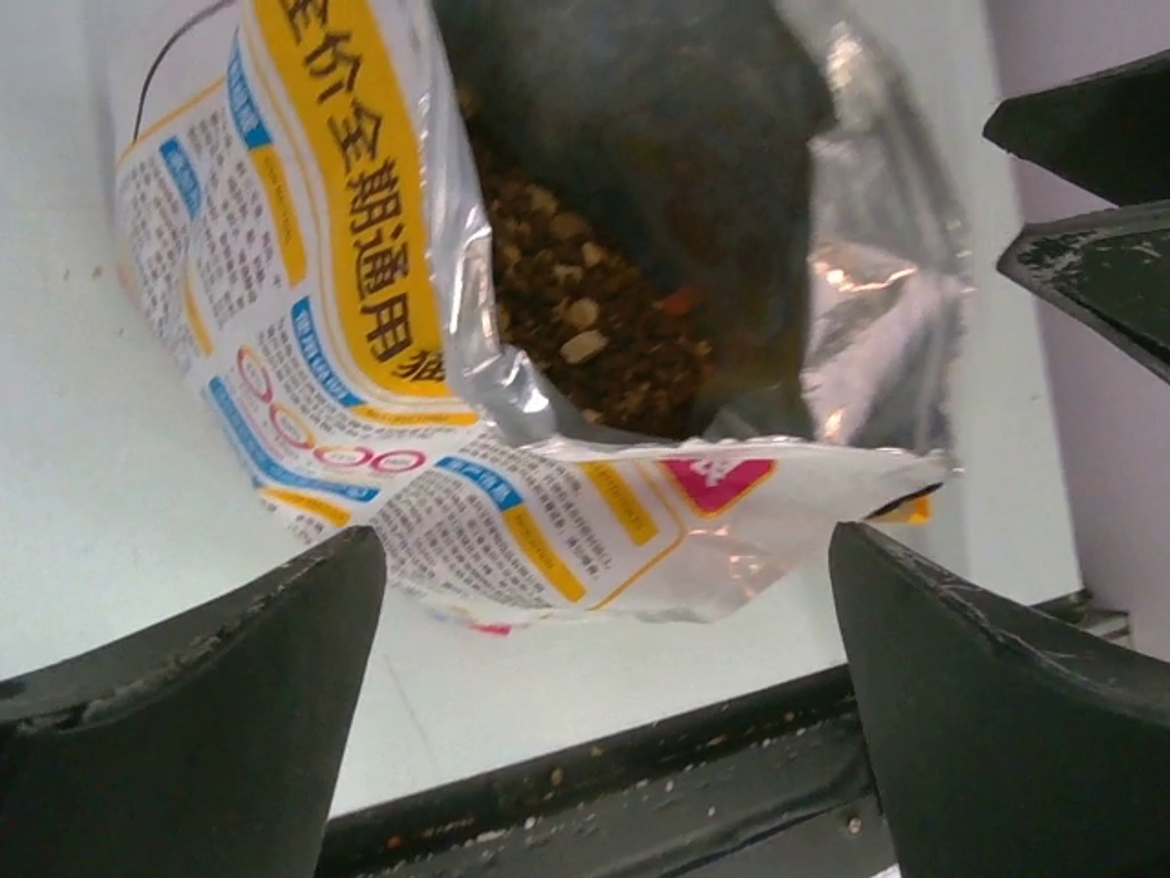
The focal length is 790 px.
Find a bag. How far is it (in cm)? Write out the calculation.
Pixel: (706, 117)
Opposite edges: (143, 312), (964, 312)
Span in pixels = 964 − 143 = 821 px
True span ≈ 27.5 cm
Distance = focal length × true span ÷ span in pixels = 790 × 27.5 ÷ 821 = 26.5 cm
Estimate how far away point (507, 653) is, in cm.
44.7
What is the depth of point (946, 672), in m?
0.098
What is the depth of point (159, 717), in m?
0.076
